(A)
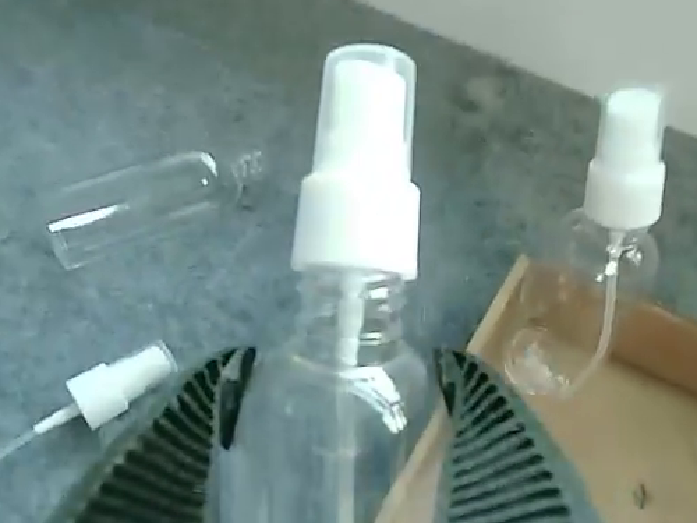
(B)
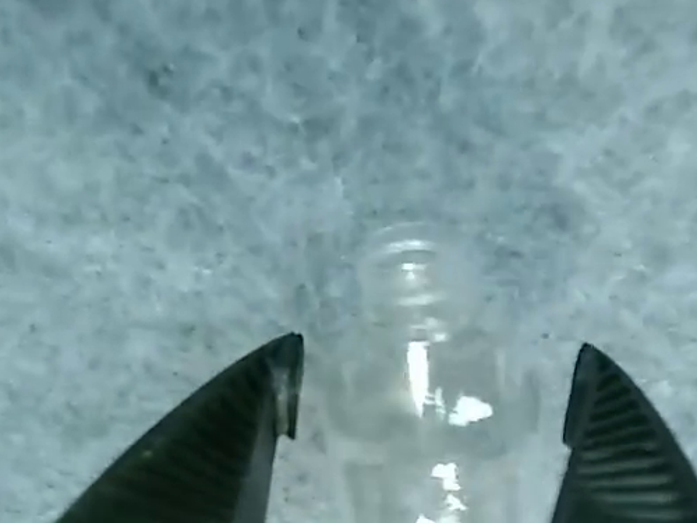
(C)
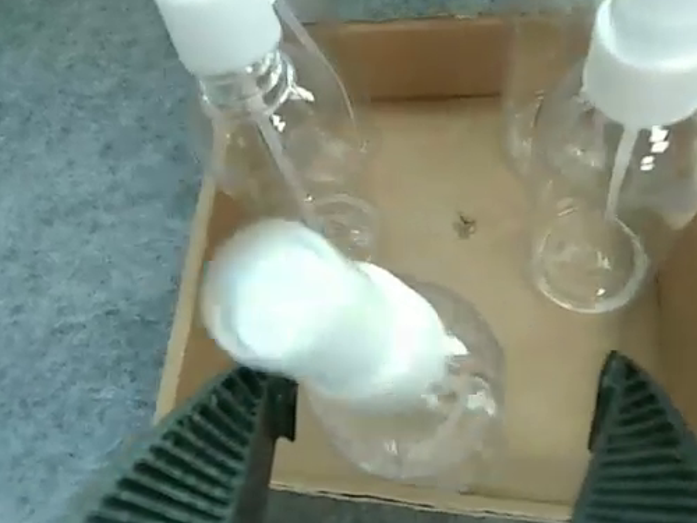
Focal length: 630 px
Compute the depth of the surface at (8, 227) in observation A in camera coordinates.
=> approx. 33.3 centimeters
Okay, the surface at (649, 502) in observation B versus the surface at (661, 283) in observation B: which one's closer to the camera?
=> the surface at (649, 502) in observation B
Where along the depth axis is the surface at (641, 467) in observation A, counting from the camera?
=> approx. 25.6 centimeters
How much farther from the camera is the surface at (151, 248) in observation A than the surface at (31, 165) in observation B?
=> 19.9 centimeters
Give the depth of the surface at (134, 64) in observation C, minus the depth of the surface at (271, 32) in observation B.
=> 18.1 centimeters
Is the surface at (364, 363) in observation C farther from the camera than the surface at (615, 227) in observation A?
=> no
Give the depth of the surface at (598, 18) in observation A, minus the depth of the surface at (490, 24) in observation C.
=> 15.6 centimeters
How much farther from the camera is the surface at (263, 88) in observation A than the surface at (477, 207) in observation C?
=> 17.7 centimeters
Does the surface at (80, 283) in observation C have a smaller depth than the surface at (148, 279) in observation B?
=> no
